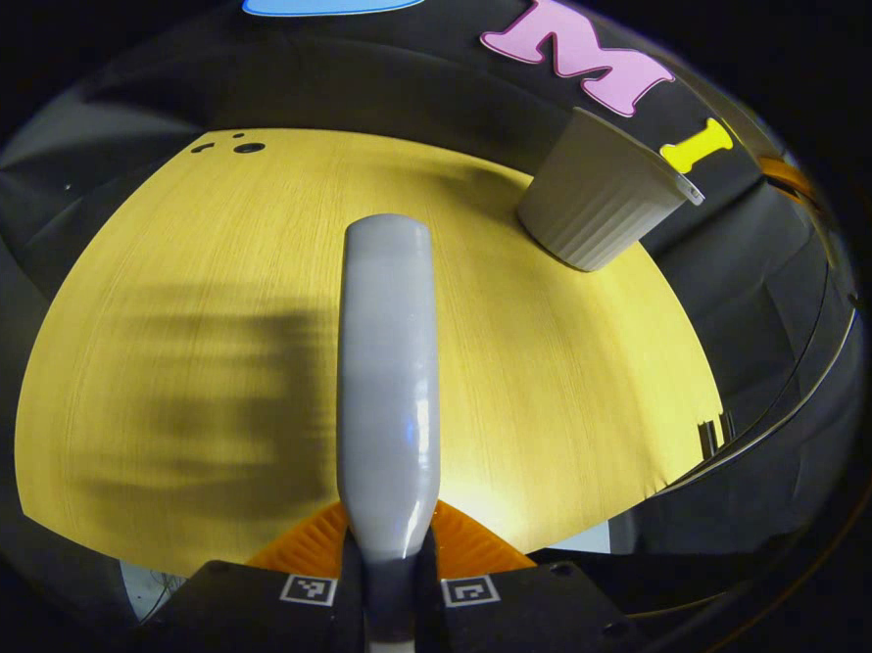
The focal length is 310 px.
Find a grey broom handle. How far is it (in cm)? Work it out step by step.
Location: (388, 382)
Edge pixels: (338, 459), (439, 459)
Size in pixels = 439 − 338 = 101 px
Real size ≈ 3.3 cm
Depth = focal length × real size / size in pixels = 310 × 3.3 / 101 = 10.1 cm
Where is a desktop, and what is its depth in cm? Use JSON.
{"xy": [177, 294], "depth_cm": 16.0}
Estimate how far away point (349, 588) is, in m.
0.067
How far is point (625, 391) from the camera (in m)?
0.219
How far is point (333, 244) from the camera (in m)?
0.205
